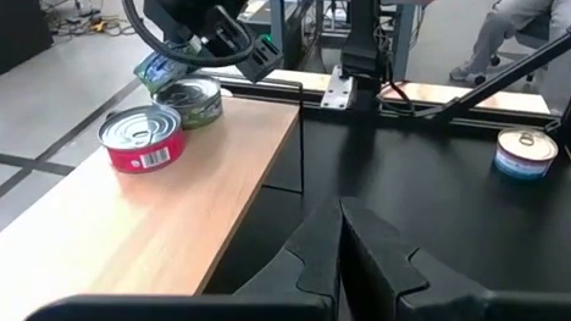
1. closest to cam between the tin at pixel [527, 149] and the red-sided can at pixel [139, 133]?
That's the red-sided can.
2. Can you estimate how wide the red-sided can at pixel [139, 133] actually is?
It measures about 7.8 cm.
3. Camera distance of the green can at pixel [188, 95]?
The camera is 47.8 cm from the green can at pixel [188, 95].
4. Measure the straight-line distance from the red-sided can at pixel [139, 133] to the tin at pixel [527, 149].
About 55.7 cm apart.
